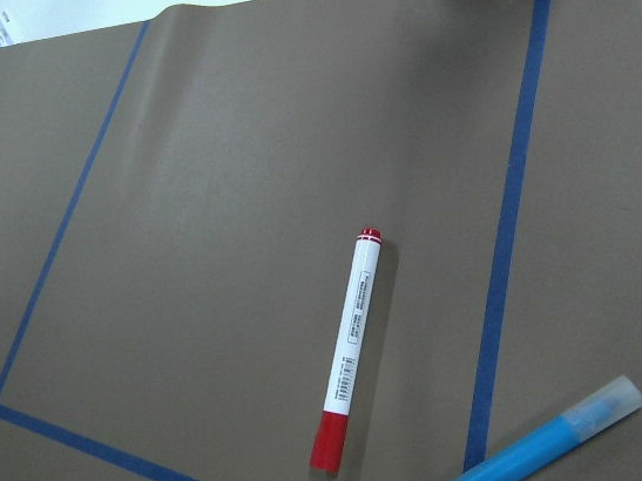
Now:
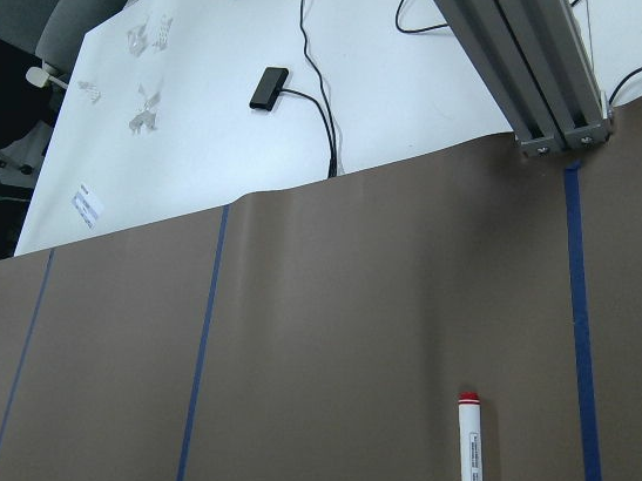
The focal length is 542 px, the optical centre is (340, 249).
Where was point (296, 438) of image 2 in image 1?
[168, 271]
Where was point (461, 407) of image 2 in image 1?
[359, 244]
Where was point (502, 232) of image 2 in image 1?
[450, 63]
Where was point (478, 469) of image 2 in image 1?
[362, 312]
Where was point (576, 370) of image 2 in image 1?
[499, 215]
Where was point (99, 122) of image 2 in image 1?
out of view
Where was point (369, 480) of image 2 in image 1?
[238, 320]
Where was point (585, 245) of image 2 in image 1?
[540, 81]
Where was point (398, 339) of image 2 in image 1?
[306, 172]
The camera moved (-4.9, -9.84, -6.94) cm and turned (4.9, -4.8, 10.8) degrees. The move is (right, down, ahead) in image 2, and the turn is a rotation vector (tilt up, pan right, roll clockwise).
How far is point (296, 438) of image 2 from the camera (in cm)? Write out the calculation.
Same point in image 1: (168, 271)
Lens distortion: small
Without the rotation = (168, 271) rotated by (-4.9, 4.8, -10.8) degrees = (227, 344)
Parallax in y = 344 − 438 = -94 px
Pixels from centre = 344 − 249 = 95 px
Depth = (focal length × move down − pixels from centre × move ahead) / parallax = (542 × (-9.84) − 95 × (-6.94)) / (-94) = (-5333.28 − (-659.3)) / (-94) = -4673.98 / (-94) = 49.7 cm
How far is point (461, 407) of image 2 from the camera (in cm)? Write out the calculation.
Same point in image 1: (359, 244)
Lens distortion: small
Without the rotation = (359, 244) rotated by (-4.9, 4.8, -10.8) degrees = (408, 282)
Parallax in y = 282 − 407 = -125 px
Pixels from centre = 282 − 249 = 33 px
Depth = (focal length × move down − pixels from centre × move ahead) / parallax = (542 × (-9.84) − 33 × (-6.94)) / (-125) = (-5333.28 − (-229.02)) / (-125) = -5104.26 / (-125) = 40.8 cm
